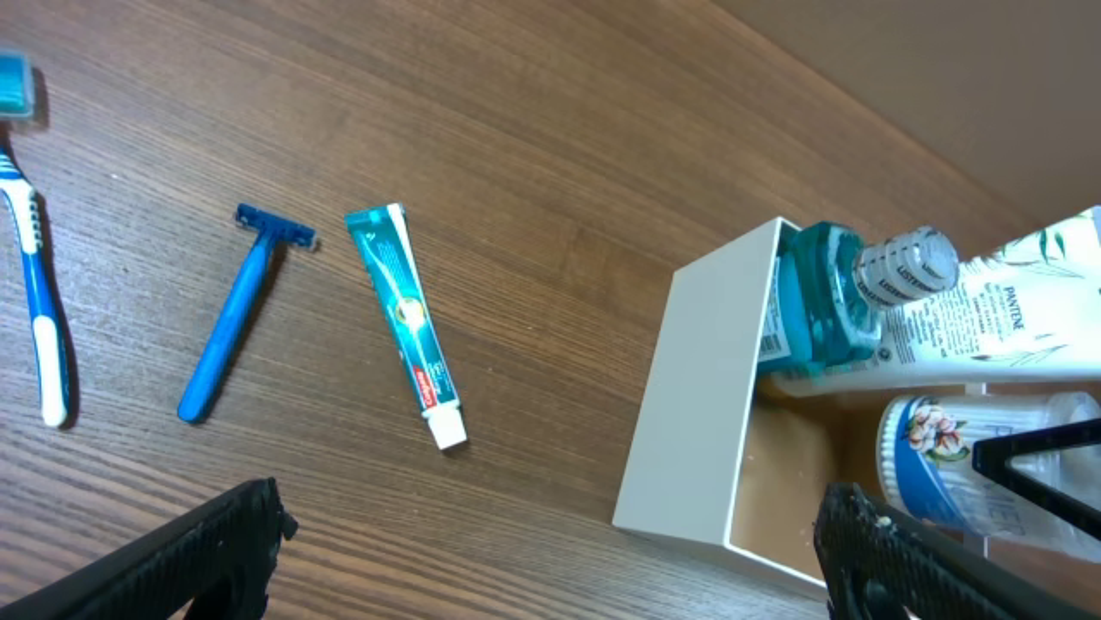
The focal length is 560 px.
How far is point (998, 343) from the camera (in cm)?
27.9
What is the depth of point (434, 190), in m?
0.351
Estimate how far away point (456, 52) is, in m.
0.384
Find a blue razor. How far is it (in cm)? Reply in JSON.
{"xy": [281, 231], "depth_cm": 29.6}
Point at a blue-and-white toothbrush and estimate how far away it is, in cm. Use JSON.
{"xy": [59, 371], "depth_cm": 24.5}
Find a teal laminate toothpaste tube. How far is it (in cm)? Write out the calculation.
Location: (375, 224)
Opposite edges: (372, 209), (442, 448)
Span in the image = √((442 − 372)² + (448 − 209)²) = 249 px
Actual span ≈ 14.1 cm
Depth = focal length × actual span / span in the image = 560 × 14.1 / 249 = 31.7 cm
